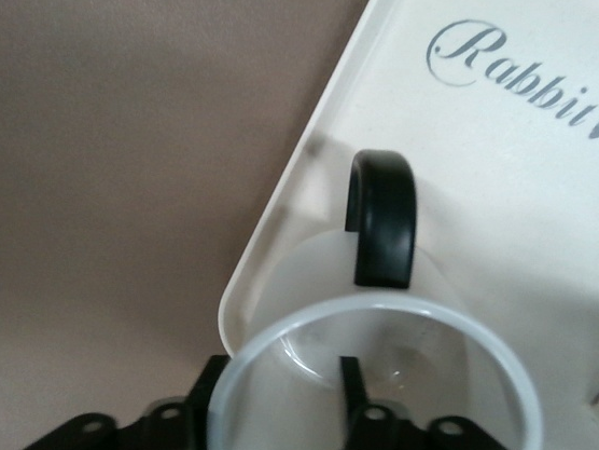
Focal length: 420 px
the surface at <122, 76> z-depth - 17.8 cm
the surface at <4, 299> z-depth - 20.9 cm
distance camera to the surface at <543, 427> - 20.9 cm
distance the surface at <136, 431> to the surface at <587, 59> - 20.5 cm
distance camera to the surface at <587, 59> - 16.1 cm
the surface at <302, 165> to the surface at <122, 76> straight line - 8.4 cm
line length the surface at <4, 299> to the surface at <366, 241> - 19.5 cm
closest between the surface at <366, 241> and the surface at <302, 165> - The surface at <366, 241>
